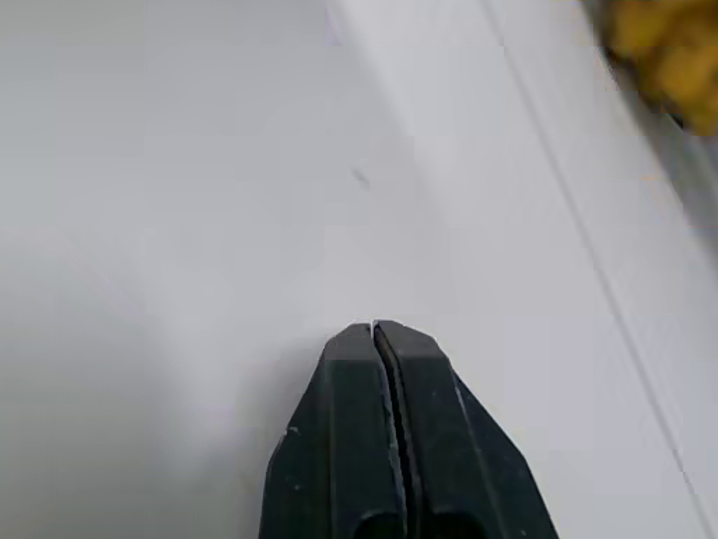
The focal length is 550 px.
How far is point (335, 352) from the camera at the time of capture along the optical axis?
0.254 ft

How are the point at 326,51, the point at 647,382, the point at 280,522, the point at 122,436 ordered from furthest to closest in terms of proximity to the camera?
the point at 647,382 → the point at 326,51 → the point at 122,436 → the point at 280,522

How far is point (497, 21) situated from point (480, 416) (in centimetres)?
22.0

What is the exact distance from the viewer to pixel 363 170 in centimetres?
13.7

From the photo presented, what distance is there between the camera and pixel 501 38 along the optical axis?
0.243 meters

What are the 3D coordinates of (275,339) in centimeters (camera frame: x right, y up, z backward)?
(-1.5, -1.3, -9.9)

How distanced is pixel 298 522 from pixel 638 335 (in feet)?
0.726

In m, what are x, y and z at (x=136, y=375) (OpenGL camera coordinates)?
(-0.035, -0.017, -0.083)

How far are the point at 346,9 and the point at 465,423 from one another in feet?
0.429

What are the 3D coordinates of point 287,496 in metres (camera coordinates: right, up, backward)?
(-0.008, -0.024, -0.058)

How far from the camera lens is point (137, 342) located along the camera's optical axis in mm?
85

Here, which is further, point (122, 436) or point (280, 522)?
point (122, 436)

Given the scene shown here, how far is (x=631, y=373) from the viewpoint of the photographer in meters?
0.221

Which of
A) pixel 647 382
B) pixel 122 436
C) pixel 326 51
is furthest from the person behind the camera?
pixel 647 382

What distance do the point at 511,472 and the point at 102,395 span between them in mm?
58

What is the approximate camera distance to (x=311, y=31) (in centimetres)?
14.2

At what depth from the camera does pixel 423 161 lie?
16.0 cm

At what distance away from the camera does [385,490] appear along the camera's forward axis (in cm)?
5.8

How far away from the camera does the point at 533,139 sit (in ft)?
0.759

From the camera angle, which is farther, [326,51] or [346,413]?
[326,51]

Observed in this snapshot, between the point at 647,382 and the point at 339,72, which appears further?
the point at 647,382

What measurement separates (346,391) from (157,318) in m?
0.038
